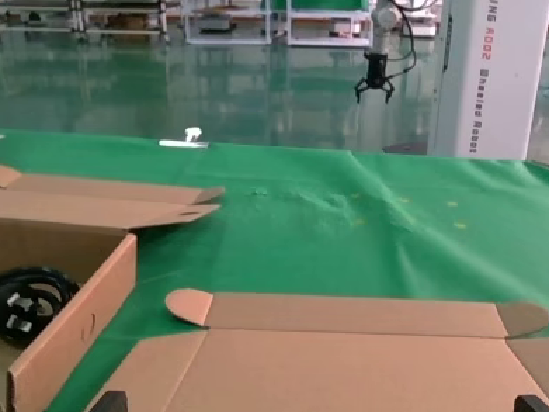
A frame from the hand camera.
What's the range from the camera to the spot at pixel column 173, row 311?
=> Its depth is about 0.466 metres.
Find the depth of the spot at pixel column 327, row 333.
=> I'd say 0.439 metres.
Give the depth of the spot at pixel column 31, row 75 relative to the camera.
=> 4.653 metres or so.
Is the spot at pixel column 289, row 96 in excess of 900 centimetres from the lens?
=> no
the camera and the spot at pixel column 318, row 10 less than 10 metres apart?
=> yes
